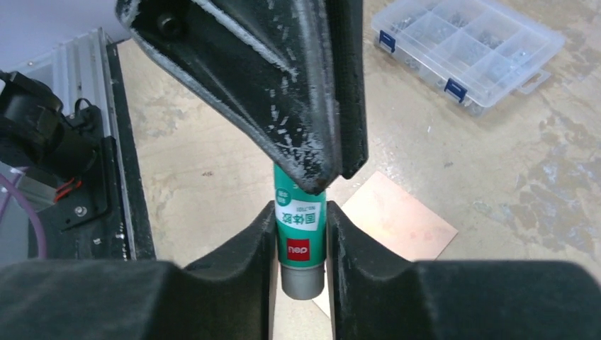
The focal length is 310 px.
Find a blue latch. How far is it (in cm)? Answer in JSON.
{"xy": [453, 88], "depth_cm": 36.7}
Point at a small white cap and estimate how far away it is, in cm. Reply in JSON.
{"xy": [301, 280], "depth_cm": 12.1}
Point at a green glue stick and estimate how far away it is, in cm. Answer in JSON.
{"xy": [299, 205], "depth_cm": 11.2}
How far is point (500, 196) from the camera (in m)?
0.341
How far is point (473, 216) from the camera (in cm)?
33.7
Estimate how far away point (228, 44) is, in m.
0.093
